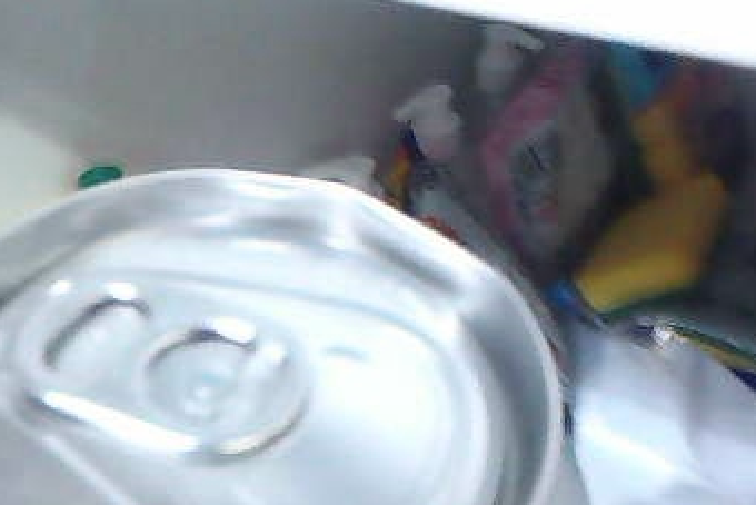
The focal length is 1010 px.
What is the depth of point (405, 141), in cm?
61.0
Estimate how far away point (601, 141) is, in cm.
69.8
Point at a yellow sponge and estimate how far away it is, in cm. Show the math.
Location: (652, 252)
Edge pixels: (578, 288), (723, 215)
Apparent size = sqrt((723 - 578)^2 + (288 - 215)^2) = 162 px
Physical size: about 10.3 cm
Distance from the camera = focal length * physical size / apparent size = 1010 * 10.3 / 162 = 64.2 cm
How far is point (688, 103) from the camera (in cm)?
69.3
